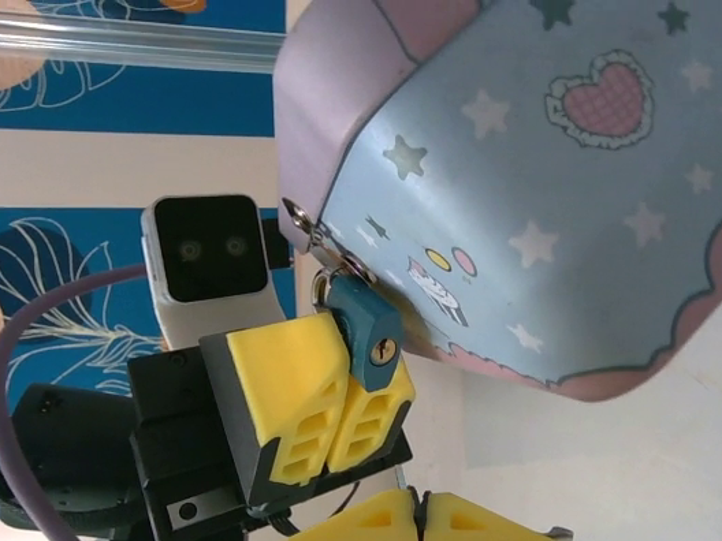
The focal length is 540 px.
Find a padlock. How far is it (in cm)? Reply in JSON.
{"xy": [369, 325], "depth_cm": 13.6}
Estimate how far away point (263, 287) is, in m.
0.227
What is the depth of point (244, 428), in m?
0.158
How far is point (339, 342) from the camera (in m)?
0.146
